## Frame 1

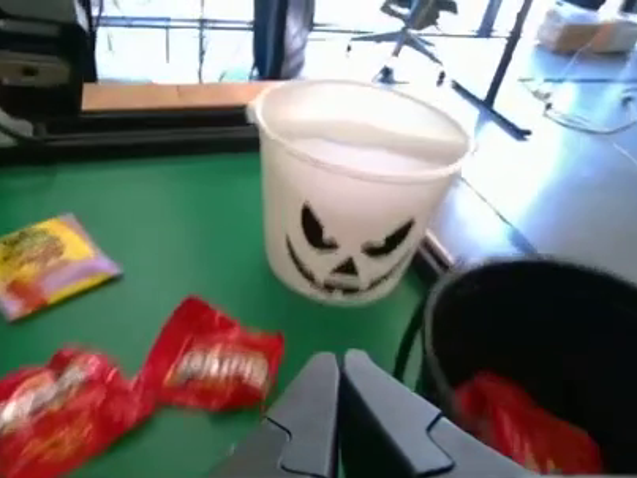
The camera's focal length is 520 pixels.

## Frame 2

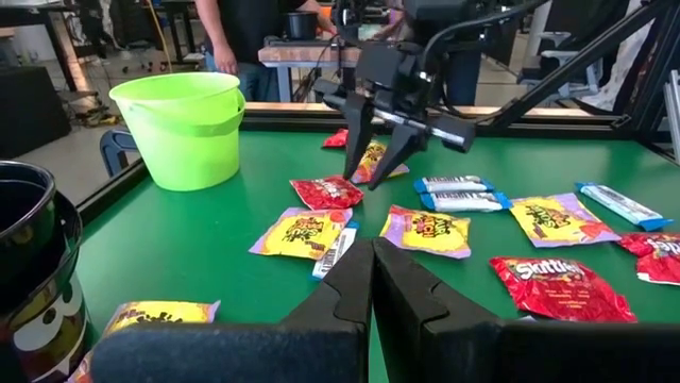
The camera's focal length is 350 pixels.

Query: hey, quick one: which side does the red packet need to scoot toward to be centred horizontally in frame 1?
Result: Right.
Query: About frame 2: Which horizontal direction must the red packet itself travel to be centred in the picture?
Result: Left.
